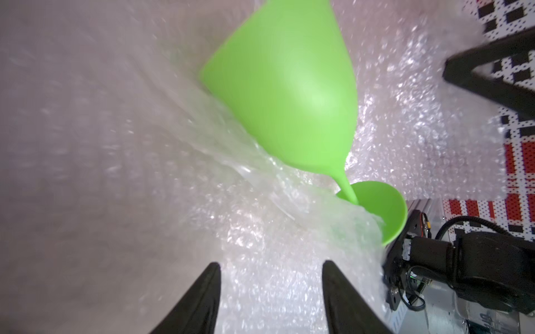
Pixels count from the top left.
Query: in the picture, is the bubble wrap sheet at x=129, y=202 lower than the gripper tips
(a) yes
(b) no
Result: b
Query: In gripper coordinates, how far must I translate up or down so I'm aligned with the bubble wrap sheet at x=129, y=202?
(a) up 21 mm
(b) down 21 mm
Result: a
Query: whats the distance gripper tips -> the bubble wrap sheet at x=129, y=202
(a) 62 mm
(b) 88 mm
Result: b
